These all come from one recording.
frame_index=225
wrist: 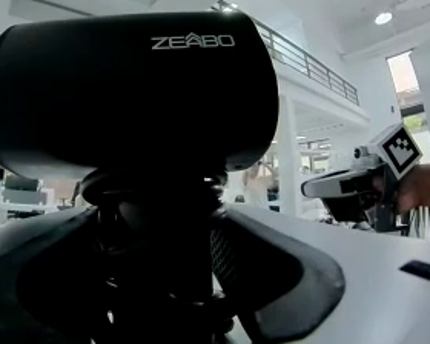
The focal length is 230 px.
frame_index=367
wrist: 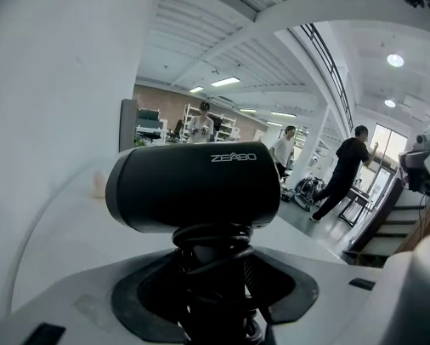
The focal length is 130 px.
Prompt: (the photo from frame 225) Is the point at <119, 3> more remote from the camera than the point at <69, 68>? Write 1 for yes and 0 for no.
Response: 1

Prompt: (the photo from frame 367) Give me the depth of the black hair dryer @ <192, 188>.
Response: 8.7 centimetres

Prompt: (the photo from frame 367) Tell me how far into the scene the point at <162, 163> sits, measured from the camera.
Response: 9.4 centimetres

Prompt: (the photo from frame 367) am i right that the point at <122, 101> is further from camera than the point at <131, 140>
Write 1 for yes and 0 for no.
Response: 0

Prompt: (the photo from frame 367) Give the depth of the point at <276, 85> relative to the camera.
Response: 274.7 centimetres

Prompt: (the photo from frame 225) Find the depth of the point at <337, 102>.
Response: 453.1 centimetres

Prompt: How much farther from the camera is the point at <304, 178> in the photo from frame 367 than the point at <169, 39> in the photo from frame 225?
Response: 275.0 centimetres

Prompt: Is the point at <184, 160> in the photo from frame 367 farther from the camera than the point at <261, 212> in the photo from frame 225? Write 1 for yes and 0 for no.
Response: 0

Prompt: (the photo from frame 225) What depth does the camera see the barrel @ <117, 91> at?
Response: 7.8 centimetres

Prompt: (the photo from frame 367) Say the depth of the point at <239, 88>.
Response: 362.6 centimetres

